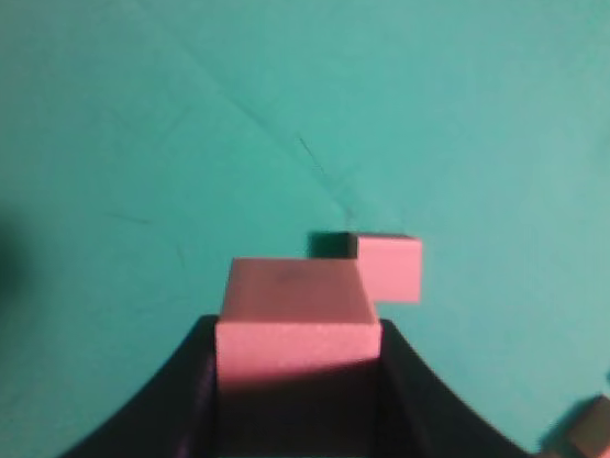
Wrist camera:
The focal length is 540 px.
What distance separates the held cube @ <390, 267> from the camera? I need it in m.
Somewhere near 0.252 m.

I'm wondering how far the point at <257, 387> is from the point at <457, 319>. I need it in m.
Approximately 0.207 m.

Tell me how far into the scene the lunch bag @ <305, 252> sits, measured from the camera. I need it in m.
I can't spot any lunch bag.

